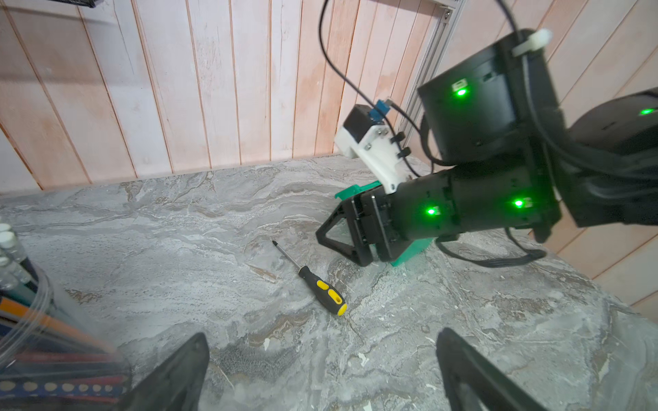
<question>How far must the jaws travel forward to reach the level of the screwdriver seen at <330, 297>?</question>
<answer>15.8cm</answer>
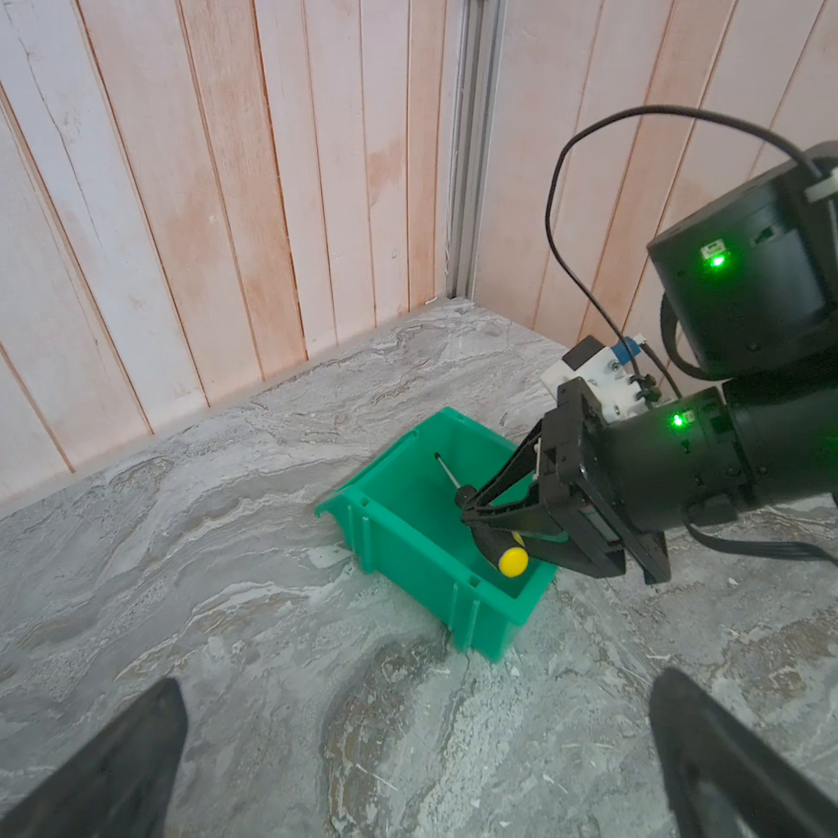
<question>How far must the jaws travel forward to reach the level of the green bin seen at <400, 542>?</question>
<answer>17.7cm</answer>
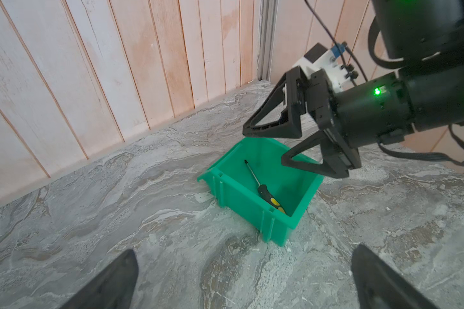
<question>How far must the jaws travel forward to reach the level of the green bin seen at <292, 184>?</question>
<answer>24.4cm</answer>
